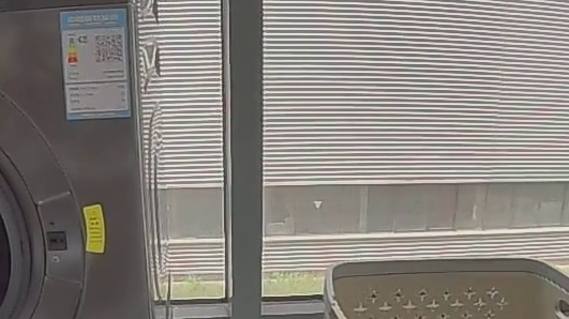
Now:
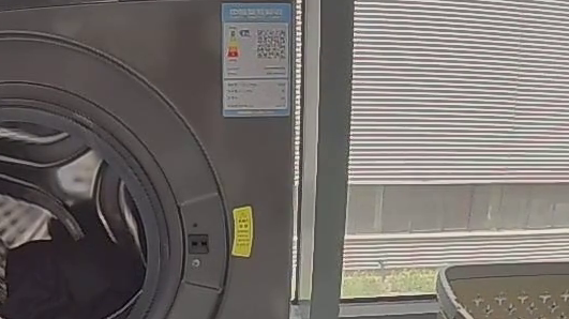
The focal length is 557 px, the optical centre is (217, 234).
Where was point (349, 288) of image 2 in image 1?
[275, 287]
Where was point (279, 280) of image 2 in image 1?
[136, 276]
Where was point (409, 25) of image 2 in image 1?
[328, 22]
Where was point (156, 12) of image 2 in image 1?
[2, 23]
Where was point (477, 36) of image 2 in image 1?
[399, 32]
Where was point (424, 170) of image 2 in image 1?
[349, 168]
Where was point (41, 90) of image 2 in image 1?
out of view
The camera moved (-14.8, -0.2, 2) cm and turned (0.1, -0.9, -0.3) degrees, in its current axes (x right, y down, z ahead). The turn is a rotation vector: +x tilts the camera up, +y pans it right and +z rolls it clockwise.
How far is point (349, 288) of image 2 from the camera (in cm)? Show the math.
Same point in image 1: (275, 287)
Lens distortion: small
Corrected for the turn = (275, 287) rotated by (-0.1, 0.9, 0.3) degrees = (284, 288)
Shift in x = 284 - 349 = -65 px
Pixels from centre = 284 - 217 = 67 px
Depth = (focal length × move right - pixels from centre × move ahead) / shift = (557 × (-14.8) - 67 × 2) / (-65) = (-8243.6 - 134) / (-65) = -8377.6 / (-65) = 128.9 cm
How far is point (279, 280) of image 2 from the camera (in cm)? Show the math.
Same point in image 1: (136, 276)
Lens distortion: small
Corrected for the turn = (136, 276) rotated by (-0.1, 0.9, 0.3) degrees = (145, 276)
Shift in x = 145 - 279 = -134 px
Pixels from centre = 145 - 217 = -72 px
Depth = (focal length × move right - pixels from centre × move ahead) / shift = (557 × (-14.8) - (-72) × 2) / (-134) = (-8243.6 - (-144)) / (-134) = -8099.6 / (-134) = 60.4 cm
